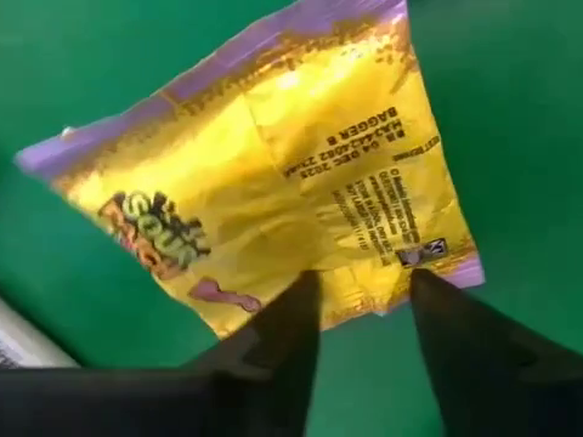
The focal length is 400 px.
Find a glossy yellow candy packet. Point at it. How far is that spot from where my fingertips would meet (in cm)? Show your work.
Where the fingertips would meet: at (373, 291), depth ≈ 11.0 cm
Glossy yellow candy packet: at (265, 175), depth ≈ 8.3 cm
Ahead = object depth - fingertip depth = 8.3 - 11.0 = -2.7 cm
Right of the fingertips ≈ -2.5 cm
Down from the fingertips ≈ -2.9 cm
Distance = √(ahead² + right² + down²) = √((-2.7)² + (-2.5)² + (-2.9)²) = 4.7 cm
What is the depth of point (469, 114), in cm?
8.4
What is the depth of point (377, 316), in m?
0.108
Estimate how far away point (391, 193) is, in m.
0.085
